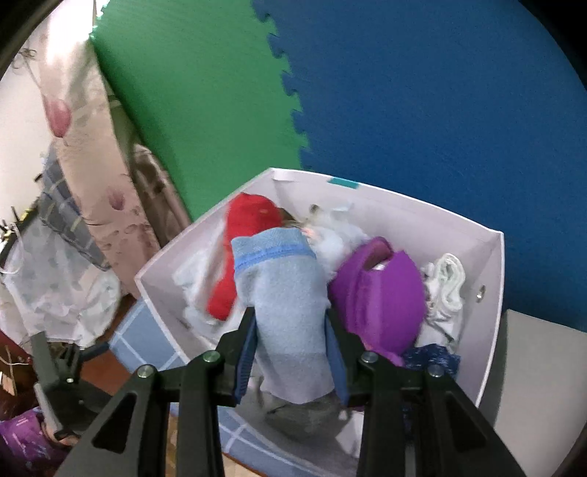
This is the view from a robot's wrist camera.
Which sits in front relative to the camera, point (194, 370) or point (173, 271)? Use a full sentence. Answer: Of point (173, 271) and point (194, 370), the one nearer the lens is point (194, 370).
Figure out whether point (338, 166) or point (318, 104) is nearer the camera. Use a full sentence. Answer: Looking at point (318, 104) and point (338, 166), the camera sits closer to point (318, 104).
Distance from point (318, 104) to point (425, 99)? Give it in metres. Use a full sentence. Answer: From point (425, 99) to point (318, 104) it is 0.158 m.
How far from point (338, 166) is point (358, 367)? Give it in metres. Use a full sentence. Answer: Point (358, 367) and point (338, 166) sit about 0.342 m from each other.
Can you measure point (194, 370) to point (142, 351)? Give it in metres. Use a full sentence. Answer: distance from point (194, 370) to point (142, 351) is roughly 0.299 m
